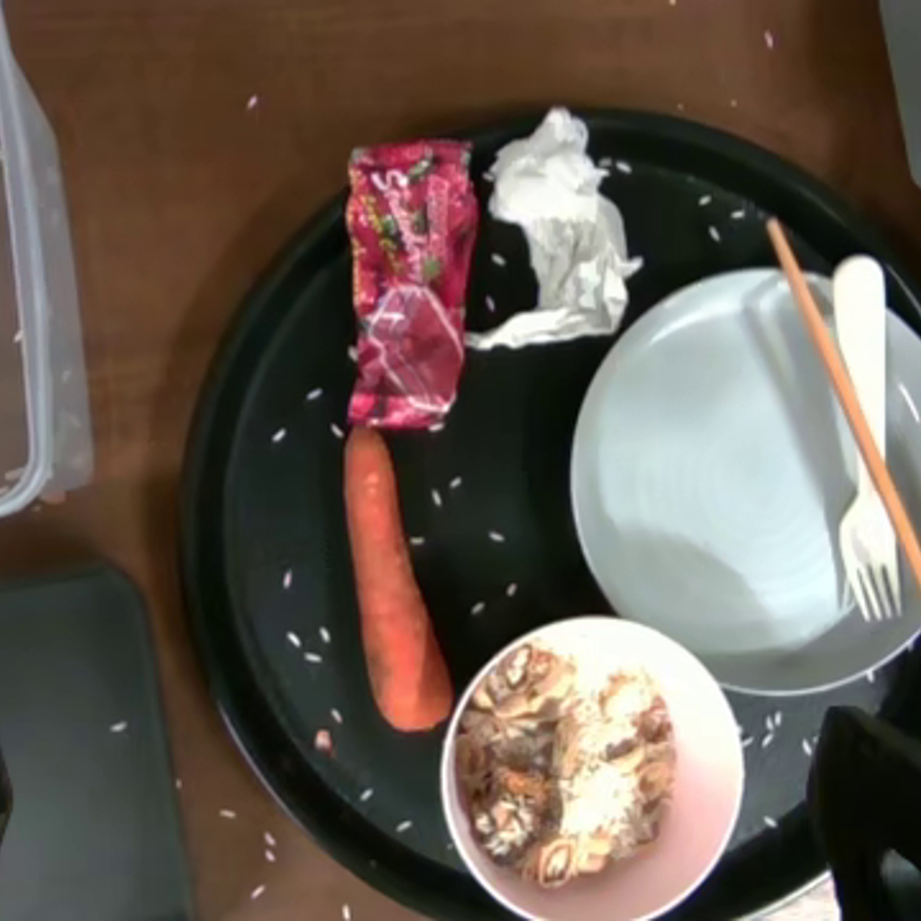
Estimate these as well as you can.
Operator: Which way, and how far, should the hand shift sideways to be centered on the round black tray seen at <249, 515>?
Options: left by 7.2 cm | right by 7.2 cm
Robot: left by 7.2 cm
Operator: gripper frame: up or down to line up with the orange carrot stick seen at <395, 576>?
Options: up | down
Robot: down
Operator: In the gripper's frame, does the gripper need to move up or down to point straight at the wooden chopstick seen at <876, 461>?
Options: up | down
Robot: down
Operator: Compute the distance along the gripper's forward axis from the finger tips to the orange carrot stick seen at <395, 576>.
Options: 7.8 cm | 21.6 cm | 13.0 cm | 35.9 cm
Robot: 21.6 cm
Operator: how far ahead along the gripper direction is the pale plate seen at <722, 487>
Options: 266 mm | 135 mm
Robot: 266 mm
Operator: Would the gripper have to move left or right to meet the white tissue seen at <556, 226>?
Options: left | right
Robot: right
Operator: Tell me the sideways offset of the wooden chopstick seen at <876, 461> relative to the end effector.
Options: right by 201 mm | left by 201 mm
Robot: right by 201 mm
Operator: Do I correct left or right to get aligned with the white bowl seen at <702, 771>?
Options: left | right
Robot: right
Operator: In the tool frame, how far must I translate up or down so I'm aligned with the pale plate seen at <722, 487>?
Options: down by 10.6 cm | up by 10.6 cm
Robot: down by 10.6 cm
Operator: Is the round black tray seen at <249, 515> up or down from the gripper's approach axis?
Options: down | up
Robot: down
